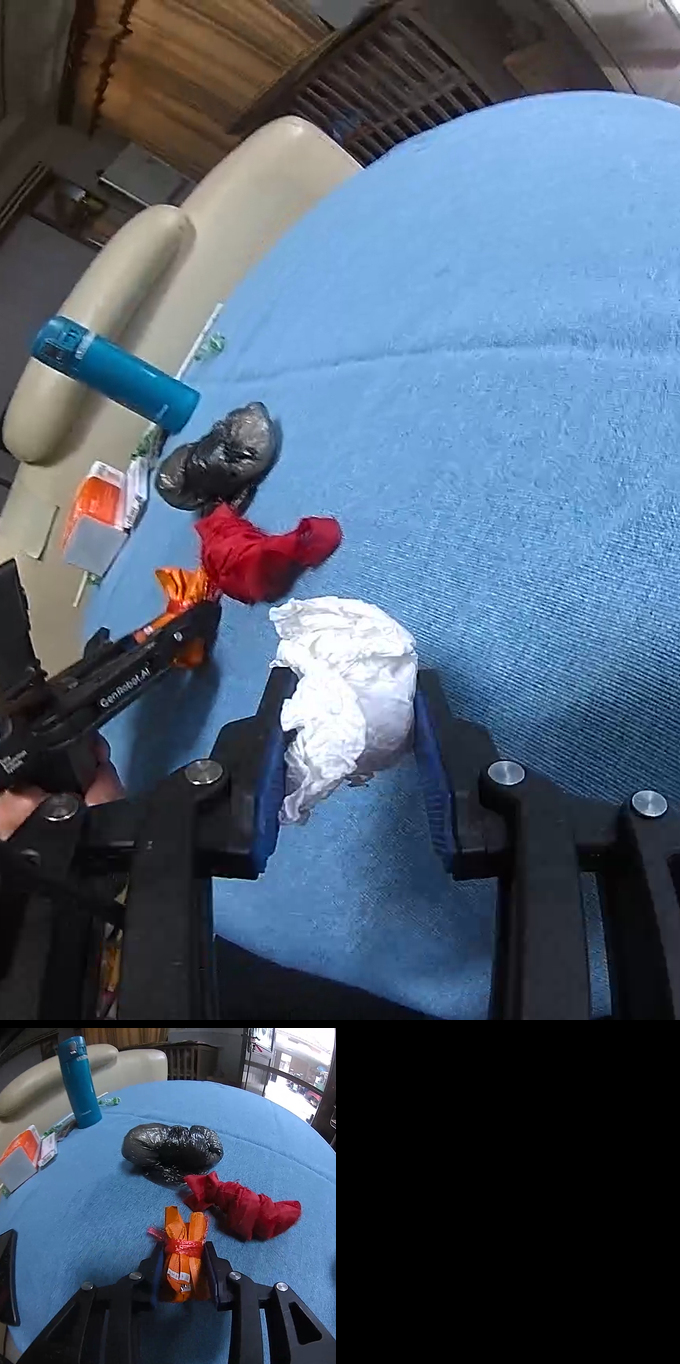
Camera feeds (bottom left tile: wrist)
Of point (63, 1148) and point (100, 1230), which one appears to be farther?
point (63, 1148)

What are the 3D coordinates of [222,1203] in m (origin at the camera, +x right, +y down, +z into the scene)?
(0.047, 0.006, 0.131)

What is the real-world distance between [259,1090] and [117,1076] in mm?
1898

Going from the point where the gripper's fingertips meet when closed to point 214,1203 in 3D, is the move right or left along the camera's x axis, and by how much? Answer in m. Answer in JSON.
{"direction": "right", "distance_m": 0.030}

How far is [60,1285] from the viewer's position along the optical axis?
0.12m

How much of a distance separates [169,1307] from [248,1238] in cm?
9.1

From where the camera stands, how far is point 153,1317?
0.328 ft

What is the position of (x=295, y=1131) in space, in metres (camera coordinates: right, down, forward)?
(0.306, -0.166, 0.271)

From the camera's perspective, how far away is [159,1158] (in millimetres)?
175

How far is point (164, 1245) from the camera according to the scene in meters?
0.11

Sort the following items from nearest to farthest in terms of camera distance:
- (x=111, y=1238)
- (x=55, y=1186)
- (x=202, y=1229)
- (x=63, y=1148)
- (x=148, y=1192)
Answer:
(x=202, y=1229), (x=111, y=1238), (x=148, y=1192), (x=55, y=1186), (x=63, y=1148)

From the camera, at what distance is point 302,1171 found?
18.6 centimetres

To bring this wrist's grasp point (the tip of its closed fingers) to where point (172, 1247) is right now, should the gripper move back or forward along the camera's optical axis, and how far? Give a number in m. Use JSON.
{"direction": "back", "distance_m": 0.026}

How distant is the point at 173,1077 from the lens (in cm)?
166.0

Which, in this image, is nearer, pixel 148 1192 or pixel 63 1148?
pixel 148 1192

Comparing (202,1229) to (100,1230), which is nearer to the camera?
(202,1229)

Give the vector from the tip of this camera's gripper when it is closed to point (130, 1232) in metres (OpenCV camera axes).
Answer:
(-0.049, -0.008, 0.021)

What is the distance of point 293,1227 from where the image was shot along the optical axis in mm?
134

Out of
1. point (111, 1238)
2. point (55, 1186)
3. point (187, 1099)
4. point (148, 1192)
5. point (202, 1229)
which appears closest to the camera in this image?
point (202, 1229)

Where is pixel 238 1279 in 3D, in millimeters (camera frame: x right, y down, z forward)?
(36, 43, 68)

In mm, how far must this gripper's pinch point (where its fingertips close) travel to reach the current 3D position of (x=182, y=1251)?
28

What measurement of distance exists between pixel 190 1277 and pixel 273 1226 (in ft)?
0.27

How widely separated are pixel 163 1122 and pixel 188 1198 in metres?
0.18

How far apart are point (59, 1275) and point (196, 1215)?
0.501ft

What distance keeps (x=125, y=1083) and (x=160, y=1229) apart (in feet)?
2.33

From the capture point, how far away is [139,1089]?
1.547 feet

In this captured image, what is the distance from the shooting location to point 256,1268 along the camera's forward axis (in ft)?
0.38
